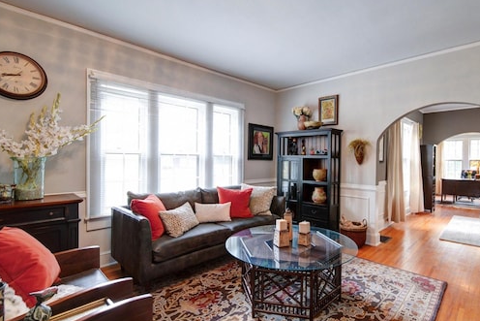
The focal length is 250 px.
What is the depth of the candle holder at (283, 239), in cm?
229.3
